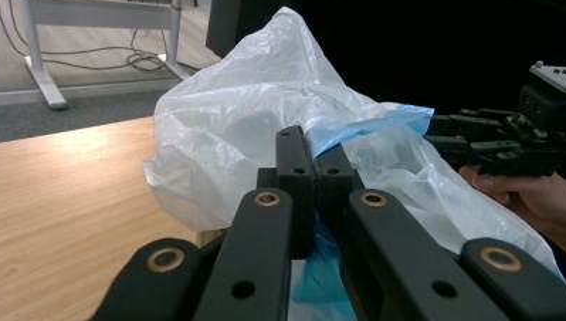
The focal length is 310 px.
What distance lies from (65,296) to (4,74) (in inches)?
70.76

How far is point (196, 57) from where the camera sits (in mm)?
2373

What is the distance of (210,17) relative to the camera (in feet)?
7.036

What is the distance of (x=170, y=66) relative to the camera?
2.057m

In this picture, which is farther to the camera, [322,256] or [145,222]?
[145,222]

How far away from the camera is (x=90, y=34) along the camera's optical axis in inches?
84.02

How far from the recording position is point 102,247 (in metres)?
0.329

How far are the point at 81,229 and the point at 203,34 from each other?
2.838m

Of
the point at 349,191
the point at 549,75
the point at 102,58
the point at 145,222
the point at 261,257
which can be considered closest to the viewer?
the point at 261,257

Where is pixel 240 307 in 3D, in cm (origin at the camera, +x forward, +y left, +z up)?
(5.1, 0.7, -2.5)

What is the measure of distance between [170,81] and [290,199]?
2.067m

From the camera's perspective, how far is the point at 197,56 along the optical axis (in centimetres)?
241.2

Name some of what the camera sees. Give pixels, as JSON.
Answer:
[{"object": "film", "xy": [268, 112]}]

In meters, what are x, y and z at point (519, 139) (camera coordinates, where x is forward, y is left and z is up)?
(0.278, -0.217, 0.019)

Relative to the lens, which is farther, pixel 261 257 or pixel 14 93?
pixel 14 93

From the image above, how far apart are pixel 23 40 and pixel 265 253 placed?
2421 mm

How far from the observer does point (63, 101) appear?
142.9 cm

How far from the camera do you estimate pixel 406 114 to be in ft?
0.499
